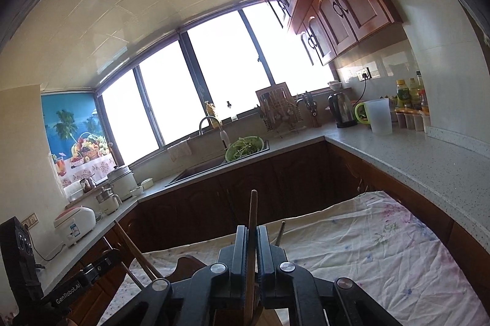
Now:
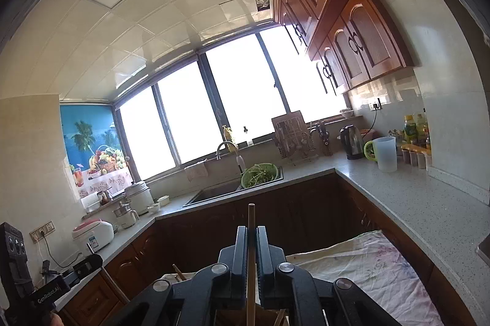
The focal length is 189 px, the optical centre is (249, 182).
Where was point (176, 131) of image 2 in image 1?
[158, 111]
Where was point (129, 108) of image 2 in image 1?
[111, 93]
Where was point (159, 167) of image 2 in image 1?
[143, 150]
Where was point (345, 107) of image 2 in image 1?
[332, 79]
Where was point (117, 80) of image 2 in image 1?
[98, 66]
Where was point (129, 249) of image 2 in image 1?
[111, 235]
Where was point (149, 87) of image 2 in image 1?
[130, 71]
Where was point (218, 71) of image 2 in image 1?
[200, 49]
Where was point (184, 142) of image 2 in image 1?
[167, 122]
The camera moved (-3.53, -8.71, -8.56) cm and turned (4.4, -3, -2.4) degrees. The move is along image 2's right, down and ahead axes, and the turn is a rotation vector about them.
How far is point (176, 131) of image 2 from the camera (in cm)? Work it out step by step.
Same point in image 1: (158, 111)
Lens distortion: too large to triangulate
Depth ≈ 200.6 cm
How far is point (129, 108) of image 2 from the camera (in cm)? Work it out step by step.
Same point in image 1: (111, 93)
Lens distortion: too large to triangulate
Depth ≈ 196.5 cm
